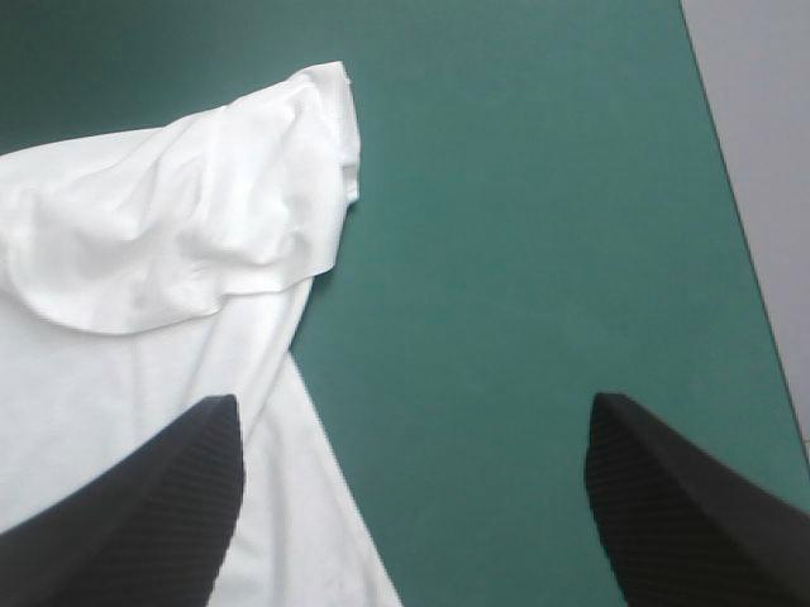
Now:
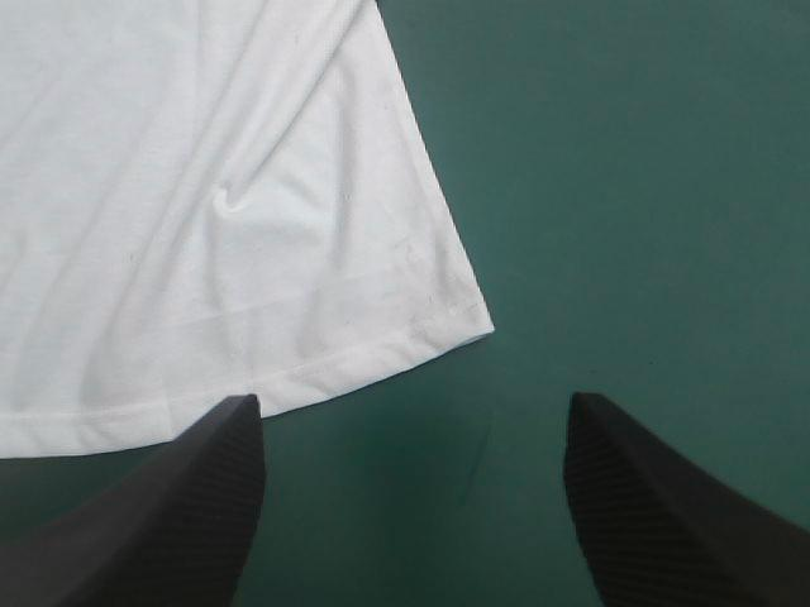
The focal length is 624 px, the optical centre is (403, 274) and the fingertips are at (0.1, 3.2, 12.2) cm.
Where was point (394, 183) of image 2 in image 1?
[322, 523]
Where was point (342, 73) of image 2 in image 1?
[268, 427]
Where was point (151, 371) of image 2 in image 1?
out of view
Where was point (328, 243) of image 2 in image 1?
[267, 588]
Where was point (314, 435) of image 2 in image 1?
out of view
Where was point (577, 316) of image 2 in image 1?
out of view
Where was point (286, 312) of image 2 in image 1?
out of view
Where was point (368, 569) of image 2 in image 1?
out of view
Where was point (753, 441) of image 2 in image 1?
out of view
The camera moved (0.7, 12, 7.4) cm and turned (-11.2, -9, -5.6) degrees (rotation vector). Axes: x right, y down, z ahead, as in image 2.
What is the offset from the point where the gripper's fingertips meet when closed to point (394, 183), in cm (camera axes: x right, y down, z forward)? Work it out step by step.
Match in image 1: (322, 523)
Lens distortion: small
Corrected for the turn = (322, 523) rotated by (11.2, 9, 5.6) degrees = (406, 385)
Disparity in y = 385 - 183 = 202 px
Pixels from centre = 385 - 274 = 111 px
Depth = (focal length × move down - pixels from centre × move ahead) / disparity = (624 × 12 - 111 × 7.4) / 202 = (7488 - 821.4) / 202 = 6666.6 / 202 = 33.0 cm
Right of the camera = (x - centre x) × depth / focal length = (394 - 403) × 33.0 / 624 = -0.5 cm
Down from the camera = (y - centre y) × depth / focal length = (183 - 274) × 33.0 / 624 = -4.8 cm
From the fingertips = (right, down, depth) - fingertips = (-0.5, -4.8, 33.0) - (0.1, 3.2, 12.2) = (-0.6, -8.0, 20.8) cm
Between the fingers? no
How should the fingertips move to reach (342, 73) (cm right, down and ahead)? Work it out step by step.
Match in image 1: (268, 427)
Lens distortion: small
Corrected for the turn = (268, 427) rotated by (11.2, 9, 5.6) degrees = (363, 292)
Disparity in y = 292 - 73 = 219 px
Pixels from centre = 292 - 274 = 18 px
Depth = (focal length × move down - pixels from centre × move ahead) / disparity = (624 × 12 - 18 × 7.4) / 219 = (7488 - 133.2) / 219 = 7354.8 / 219 = 33.6 cm
Right of the camera = (x - centre x) × depth / focal length = (342 - 403) × 33.6 / 624 = -3.3 cm
Down from the camera = (y - centre y) × depth / focal length = (73 - 274) × 33.6 / 624 = -10.8 cm
From the fingertips = (right, down, depth) - fingertips = (-3.3, -10.8, 33.6) - (0.1, 3.2, 12.2) = (-3.4, -14.0, 21.4) cm
Between the fingers? no
